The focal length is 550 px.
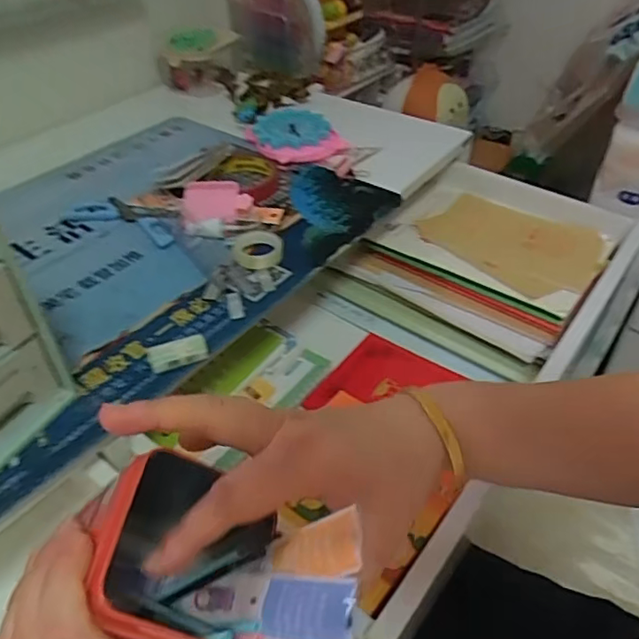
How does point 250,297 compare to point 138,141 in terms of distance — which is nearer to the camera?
point 250,297

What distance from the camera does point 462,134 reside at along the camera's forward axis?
2.455ft

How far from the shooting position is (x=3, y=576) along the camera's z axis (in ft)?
1.421

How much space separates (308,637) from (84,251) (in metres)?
0.467

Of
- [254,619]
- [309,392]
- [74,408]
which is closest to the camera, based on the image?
[254,619]

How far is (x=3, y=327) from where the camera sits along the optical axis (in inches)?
14.06

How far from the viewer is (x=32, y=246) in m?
0.572

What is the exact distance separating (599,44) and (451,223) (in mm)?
526

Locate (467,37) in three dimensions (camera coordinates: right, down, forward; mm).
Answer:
(290, -551, 1084)

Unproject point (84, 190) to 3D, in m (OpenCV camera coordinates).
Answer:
(-0.272, -0.149, 0.642)

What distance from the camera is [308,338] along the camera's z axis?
0.690 metres

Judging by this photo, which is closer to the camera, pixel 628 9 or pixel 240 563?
pixel 240 563

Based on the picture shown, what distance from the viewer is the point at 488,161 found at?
4.010ft

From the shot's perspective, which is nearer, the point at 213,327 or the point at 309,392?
the point at 213,327

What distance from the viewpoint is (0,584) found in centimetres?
43.1

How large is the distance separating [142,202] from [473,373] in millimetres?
412

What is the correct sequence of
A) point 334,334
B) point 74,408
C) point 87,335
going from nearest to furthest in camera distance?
1. point 74,408
2. point 87,335
3. point 334,334

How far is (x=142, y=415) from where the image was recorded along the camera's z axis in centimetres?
24.5

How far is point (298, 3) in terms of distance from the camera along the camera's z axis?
85.6 cm

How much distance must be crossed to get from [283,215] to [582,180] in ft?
2.657

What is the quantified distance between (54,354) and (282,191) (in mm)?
336

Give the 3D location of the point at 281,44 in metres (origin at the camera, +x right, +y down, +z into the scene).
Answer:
(-0.067, -0.475, 0.957)

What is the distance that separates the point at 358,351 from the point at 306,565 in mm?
406
